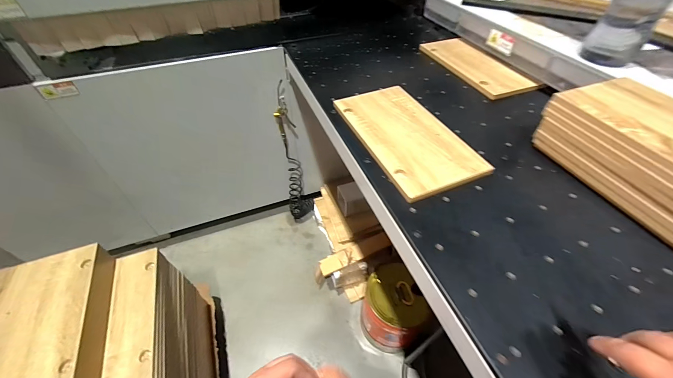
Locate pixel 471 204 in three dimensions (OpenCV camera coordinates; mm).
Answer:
(250, 30, 532)

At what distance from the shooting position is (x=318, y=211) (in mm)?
1573

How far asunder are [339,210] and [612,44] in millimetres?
1117

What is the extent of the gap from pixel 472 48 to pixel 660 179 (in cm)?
63.8

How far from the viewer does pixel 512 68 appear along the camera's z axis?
2.736 feet

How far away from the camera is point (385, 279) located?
106.8 centimetres

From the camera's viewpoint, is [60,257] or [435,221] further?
[60,257]

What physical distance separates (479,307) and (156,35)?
1.152 metres

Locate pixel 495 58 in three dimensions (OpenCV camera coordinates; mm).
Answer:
(484, -396, 871)

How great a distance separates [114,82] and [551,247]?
1.428 m

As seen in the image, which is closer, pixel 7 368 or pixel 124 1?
pixel 7 368

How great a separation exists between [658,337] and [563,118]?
0.440 meters

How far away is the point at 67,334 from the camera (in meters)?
0.630

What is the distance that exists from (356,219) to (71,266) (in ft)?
3.298

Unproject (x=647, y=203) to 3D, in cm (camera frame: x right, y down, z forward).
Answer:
(51.3, 2.5, 47.3)

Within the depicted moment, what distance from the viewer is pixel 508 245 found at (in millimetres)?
473

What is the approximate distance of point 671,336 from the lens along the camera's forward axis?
23.7 centimetres

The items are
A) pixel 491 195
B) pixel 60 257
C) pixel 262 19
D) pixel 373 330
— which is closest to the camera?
pixel 491 195

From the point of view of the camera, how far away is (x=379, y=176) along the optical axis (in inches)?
23.24

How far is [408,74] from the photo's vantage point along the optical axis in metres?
0.872

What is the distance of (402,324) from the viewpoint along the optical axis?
3.318 ft

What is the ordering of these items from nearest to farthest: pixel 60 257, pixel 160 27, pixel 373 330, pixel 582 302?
pixel 582 302 < pixel 60 257 < pixel 160 27 < pixel 373 330

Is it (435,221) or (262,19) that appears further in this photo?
(262,19)
